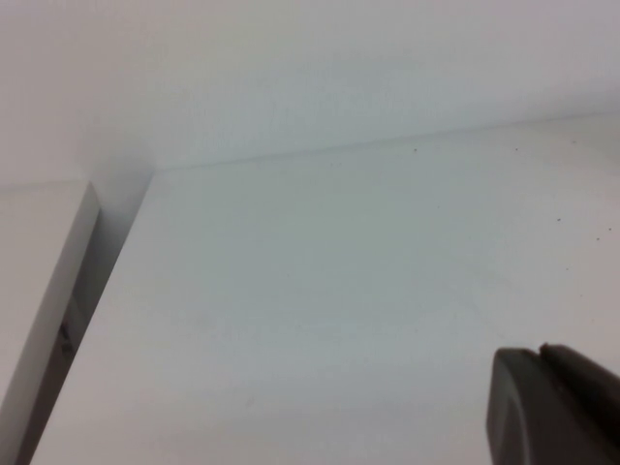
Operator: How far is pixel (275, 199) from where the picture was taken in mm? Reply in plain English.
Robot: The z-distance from the camera to pixel (275, 199) is 513 mm.
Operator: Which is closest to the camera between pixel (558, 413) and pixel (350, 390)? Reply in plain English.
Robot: From the camera's viewpoint, the closer of pixel (558, 413) and pixel (350, 390) is pixel (558, 413).
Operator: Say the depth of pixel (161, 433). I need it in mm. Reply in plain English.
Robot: From the viewpoint of this photo, pixel (161, 433) is 320 mm away.
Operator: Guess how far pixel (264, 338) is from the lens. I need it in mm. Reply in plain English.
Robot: In camera coordinates, pixel (264, 338) has a depth of 372 mm.
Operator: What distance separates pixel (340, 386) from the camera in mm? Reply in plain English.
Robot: The range from the camera to pixel (340, 386) is 334 mm.
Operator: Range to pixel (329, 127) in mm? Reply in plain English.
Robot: Pixel (329, 127) has a depth from the camera of 565 mm.
